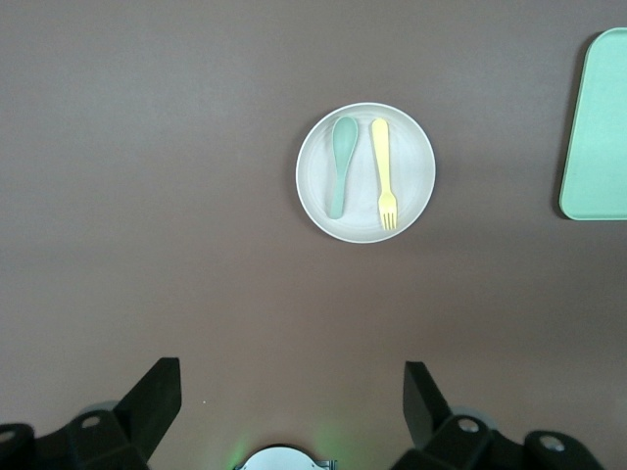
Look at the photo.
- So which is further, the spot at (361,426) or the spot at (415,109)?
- The spot at (361,426) is farther.
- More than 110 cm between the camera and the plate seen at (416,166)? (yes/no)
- No
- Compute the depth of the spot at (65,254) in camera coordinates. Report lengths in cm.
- Its depth is about 57.9 cm.
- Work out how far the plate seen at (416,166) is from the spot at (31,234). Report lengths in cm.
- The distance is about 58.6 cm.
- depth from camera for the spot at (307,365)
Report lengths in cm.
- It's 64.5 cm away.
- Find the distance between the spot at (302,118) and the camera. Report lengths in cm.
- It's 53.9 cm away.
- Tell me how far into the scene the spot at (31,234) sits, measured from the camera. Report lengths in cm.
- I'd say 56.9 cm.
